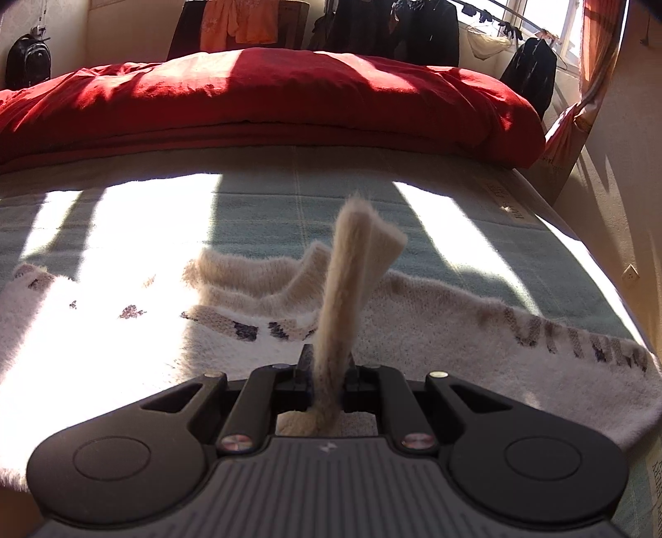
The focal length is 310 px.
From the lens, the spot at (190, 366) is about 19.1 centimeters away.
The nearer to the camera, of the spot at (291, 123) and the spot at (136, 219), is the spot at (136, 219).
The spot at (453, 175) is at a depth of 53.8 centimeters.
Given the spot at (575, 332) and the spot at (339, 144), the farther one from the lens is the spot at (339, 144).
The estimated depth of the spot at (588, 240) from the camera is 118.5 centimeters.
